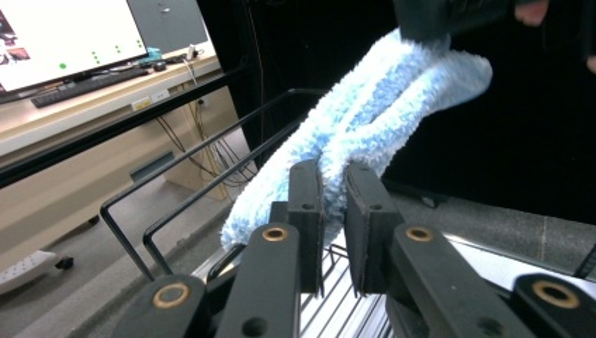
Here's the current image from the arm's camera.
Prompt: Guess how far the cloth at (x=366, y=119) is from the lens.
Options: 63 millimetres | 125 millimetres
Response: 125 millimetres

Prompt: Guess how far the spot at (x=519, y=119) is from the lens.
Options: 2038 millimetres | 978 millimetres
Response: 978 millimetres

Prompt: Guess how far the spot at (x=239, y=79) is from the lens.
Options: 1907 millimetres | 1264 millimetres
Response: 1264 millimetres

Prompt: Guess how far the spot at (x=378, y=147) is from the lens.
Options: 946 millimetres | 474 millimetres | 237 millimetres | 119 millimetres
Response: 119 millimetres

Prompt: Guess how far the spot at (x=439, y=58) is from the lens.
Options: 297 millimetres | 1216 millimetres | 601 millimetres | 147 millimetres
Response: 147 millimetres

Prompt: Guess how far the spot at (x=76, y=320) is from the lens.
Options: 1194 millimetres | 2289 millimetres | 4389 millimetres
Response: 1194 millimetres

